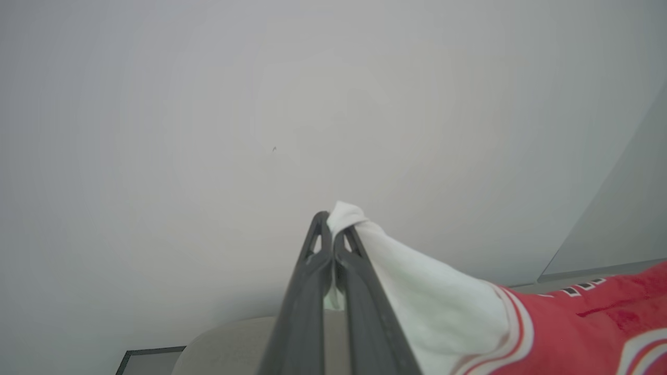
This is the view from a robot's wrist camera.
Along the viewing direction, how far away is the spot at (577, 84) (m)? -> Roughly 0.476 meters from the viewpoint.
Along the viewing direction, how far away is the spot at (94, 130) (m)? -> Roughly 0.418 meters from the viewpoint.
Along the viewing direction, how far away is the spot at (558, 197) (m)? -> Roughly 0.604 meters from the viewpoint.
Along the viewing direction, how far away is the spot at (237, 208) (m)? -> Roughly 0.517 meters from the viewpoint.
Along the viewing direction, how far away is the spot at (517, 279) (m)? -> Roughly 0.741 meters from the viewpoint.
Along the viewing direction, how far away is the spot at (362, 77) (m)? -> Roughly 0.423 meters from the viewpoint.
